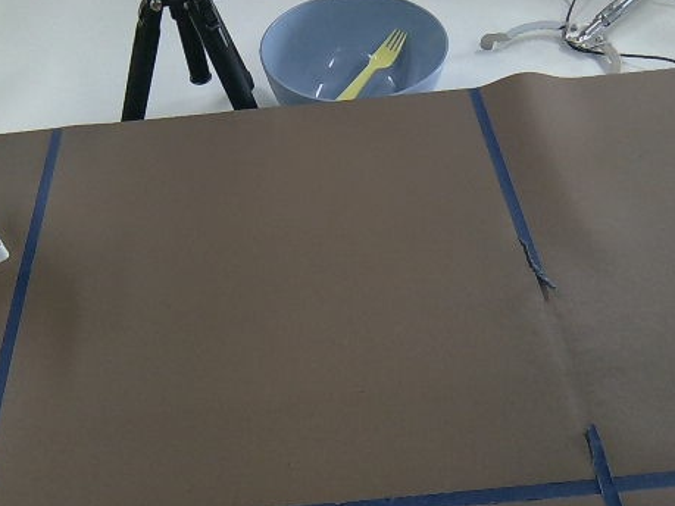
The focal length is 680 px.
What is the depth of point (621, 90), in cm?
63.3
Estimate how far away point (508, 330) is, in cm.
49.2
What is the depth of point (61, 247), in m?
0.564
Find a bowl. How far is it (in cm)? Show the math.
Pixel: (319, 43)
Edges: (260, 54), (446, 37)
Apparent size = sqrt((446 - 260)**2 + (54 - 37)**2) = 187 px
Real size ~ 19.6 cm
Distance from the camera = focal length * real size / apparent size = 680 * 19.6 / 187 = 71.3 cm
